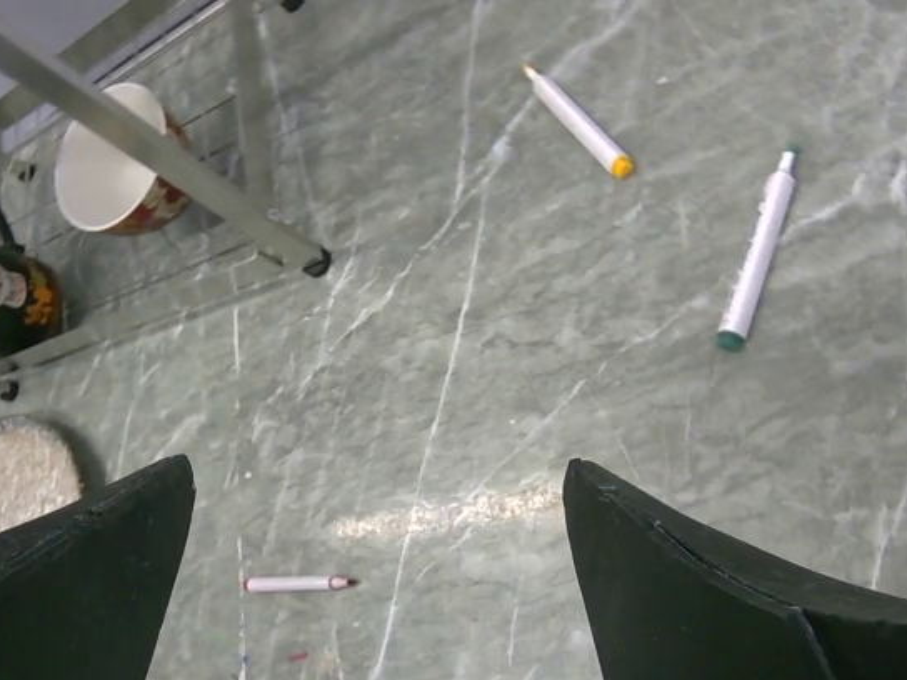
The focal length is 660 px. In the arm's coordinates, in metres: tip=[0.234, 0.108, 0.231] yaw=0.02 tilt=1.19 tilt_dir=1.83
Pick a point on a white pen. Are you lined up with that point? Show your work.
White pen: at (736, 325)
Spot straight below the gripper: (618, 526)
Gap right in the image ≈ 0.066 m
Gap up in the image ≈ 0.096 m
Image right, in the arm's axes = (cos(yaw), sin(yaw)) = (cos(0.02), sin(0.02)) = (1.000, 0.020)
Image up, in the arm's axes = (-sin(yaw), cos(yaw)) = (-0.020, 1.000)
Move = gap right · image right + gap up · image up = 0.066 · (1.000, 0.020) + 0.096 · (-0.020, 1.000) = (0.064, 0.097) m
Goal = tip + move = (0.234, 0.108) + (0.064, 0.097) = (0.298, 0.205) m
Distance to move = √(0.064² + 0.097²) = 0.116 m
Lined up (within 0.02 m)? 0.116 ≥ 0.02, so no
